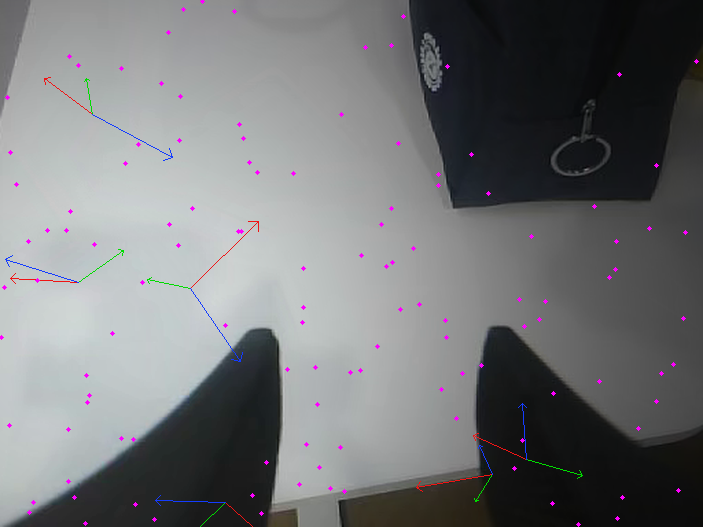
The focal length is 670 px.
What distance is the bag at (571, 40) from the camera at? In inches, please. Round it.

~12 inches.

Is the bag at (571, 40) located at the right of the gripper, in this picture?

Yes.

